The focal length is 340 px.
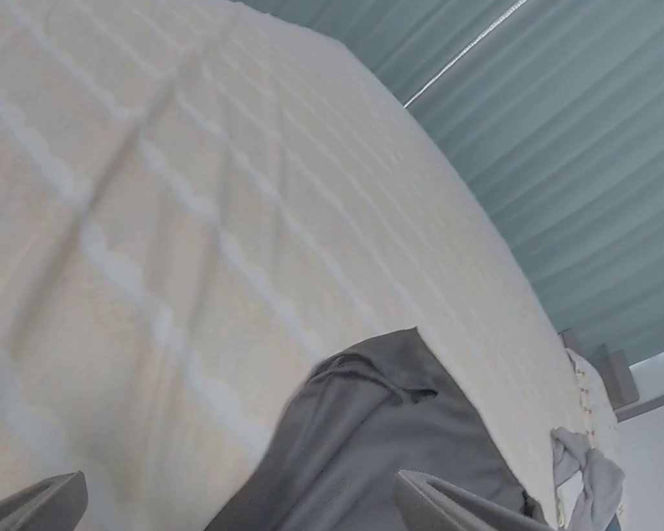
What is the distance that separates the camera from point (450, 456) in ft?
0.88

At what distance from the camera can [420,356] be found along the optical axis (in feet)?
0.99

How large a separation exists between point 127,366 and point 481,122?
157.7cm

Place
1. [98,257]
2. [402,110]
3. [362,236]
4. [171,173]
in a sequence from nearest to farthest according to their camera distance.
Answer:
[98,257] < [171,173] < [362,236] < [402,110]

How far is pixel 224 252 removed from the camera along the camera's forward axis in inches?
7.85

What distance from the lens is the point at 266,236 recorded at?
0.24 m

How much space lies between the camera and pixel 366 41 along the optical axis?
1.36 metres

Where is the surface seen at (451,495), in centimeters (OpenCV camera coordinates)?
(3.5, 5.7, 7.6)

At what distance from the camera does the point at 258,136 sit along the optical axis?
306mm

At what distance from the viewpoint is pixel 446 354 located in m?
0.36

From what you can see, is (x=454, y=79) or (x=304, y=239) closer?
(x=304, y=239)

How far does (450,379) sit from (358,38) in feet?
4.92

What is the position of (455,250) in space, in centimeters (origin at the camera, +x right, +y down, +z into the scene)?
(21.3, -2.9, 58.9)

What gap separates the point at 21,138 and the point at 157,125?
9.9 cm

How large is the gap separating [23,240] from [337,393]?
0.621 ft

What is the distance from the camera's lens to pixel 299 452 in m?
0.16

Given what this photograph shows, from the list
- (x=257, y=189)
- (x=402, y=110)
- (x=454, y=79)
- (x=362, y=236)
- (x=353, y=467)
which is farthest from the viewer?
(x=454, y=79)

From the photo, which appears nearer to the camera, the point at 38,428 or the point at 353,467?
the point at 38,428

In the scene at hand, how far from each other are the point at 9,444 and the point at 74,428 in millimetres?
26

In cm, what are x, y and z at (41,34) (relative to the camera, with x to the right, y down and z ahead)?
(-21.7, -20.5, 18.2)

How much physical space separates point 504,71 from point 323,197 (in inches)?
53.79

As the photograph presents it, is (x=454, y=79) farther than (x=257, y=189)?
Yes

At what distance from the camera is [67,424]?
91mm
